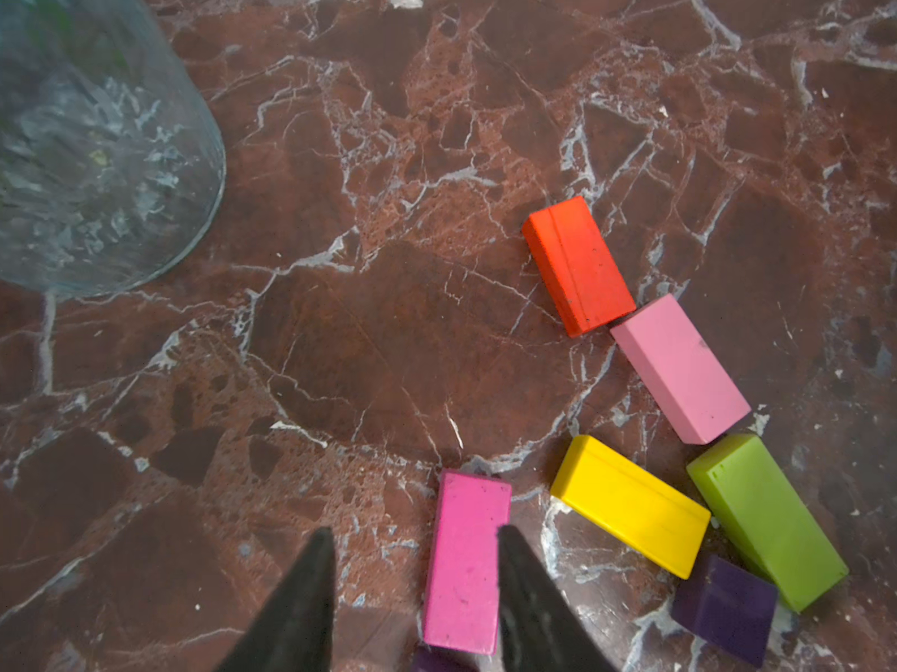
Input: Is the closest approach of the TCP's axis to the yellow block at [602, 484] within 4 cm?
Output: no
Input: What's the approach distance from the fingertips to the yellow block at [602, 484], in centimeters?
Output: About 5.5 cm.
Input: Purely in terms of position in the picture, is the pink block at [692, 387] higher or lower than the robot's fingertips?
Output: In the picture, the pink block at [692, 387] appears higher than the robot's fingertips.
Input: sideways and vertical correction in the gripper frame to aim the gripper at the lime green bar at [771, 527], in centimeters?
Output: To center the lime green bar at [771, 527] on the tool axis, the gripper moves 15.2 cm right and 5.4 cm down.
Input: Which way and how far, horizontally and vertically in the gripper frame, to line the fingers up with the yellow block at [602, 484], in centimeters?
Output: The sideways and vertical offset from the gripper's axis to the yellow block at [602, 484] is 8.0 cm right and 4.0 cm down.
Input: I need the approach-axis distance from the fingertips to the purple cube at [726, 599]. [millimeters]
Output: About 29 mm, forward only.
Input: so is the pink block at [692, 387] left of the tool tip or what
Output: no
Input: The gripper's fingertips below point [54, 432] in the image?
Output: Yes.
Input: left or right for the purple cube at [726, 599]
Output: The purple cube at [726, 599]? right.
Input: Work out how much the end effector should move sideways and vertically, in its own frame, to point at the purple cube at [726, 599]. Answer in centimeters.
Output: The alignment correction needed for the purple cube at [726, 599] in the tool frame is 12.7 cm right and 7.3 cm down.
